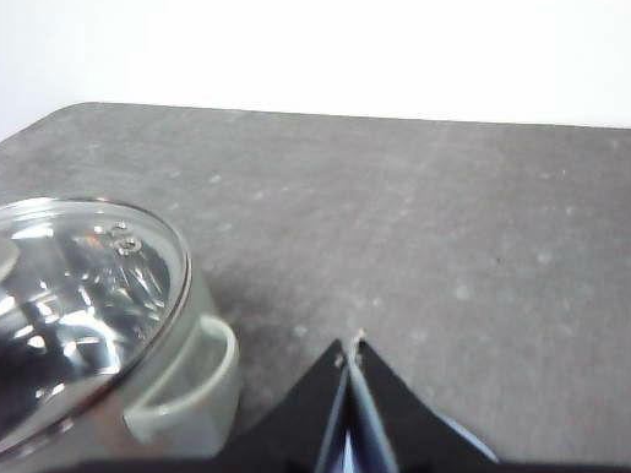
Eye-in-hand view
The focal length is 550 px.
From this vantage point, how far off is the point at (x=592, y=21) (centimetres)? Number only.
61.7
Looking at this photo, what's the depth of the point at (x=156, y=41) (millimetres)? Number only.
893
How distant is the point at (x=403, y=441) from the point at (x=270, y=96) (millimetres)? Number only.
825
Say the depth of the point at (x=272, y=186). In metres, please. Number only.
0.677
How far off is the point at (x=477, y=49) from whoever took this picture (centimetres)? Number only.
69.2
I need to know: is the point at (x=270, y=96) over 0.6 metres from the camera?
yes
